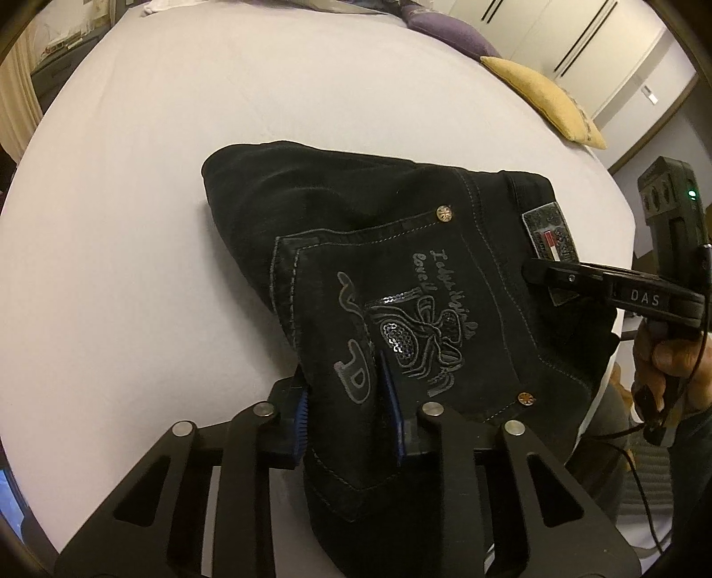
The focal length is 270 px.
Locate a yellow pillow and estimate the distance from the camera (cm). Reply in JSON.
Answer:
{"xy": [542, 102], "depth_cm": 54.1}

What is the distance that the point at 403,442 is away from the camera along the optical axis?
7.0cm

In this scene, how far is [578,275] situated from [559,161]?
1.586 feet

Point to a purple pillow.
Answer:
[445,31]

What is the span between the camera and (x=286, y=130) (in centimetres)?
20.6

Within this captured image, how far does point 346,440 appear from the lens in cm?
9.4

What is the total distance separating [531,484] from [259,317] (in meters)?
0.141

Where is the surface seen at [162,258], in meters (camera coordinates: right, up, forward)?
(-0.115, 0.021, 0.137)

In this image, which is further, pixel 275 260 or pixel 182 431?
pixel 275 260

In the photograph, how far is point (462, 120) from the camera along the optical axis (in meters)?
0.321

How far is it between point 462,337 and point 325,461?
102 millimetres

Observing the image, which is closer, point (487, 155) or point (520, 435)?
point (520, 435)

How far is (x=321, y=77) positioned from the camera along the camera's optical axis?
269mm

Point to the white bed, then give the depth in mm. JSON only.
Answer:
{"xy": [178, 133], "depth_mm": 176}

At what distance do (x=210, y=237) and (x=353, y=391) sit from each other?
0.124 meters

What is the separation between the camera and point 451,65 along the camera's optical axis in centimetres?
48.3

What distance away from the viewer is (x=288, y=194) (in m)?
0.127

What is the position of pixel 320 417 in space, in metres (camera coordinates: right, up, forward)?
(-0.013, -0.047, 0.097)

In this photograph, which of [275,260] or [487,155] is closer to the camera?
[275,260]

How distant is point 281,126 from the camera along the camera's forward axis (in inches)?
8.16
